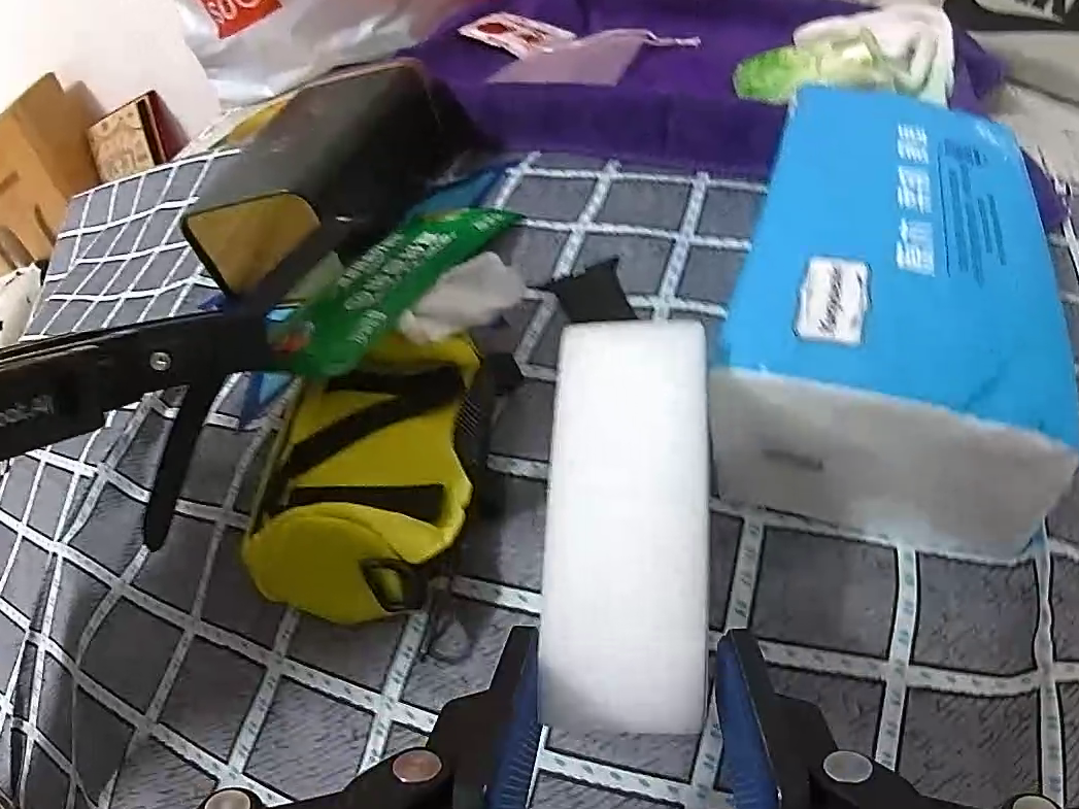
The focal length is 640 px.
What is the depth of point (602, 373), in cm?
12.6
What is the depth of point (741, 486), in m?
0.17
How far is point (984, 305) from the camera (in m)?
0.13
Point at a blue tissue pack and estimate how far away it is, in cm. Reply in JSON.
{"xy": [889, 376], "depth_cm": 12.3}
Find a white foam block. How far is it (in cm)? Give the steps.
Position in the image: (627, 525)
Edge pixels: (546, 525), (707, 528)
Apparent size = sqrt((707 - 546)**2 + (528 - 525)**2) = 161 px
True size ~ 2.9 cm
Depth = focal length * true size / apparent size = 640 * 2.9 / 161 = 11.5 cm
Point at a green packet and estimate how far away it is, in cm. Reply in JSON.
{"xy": [335, 330], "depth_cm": 18.3}
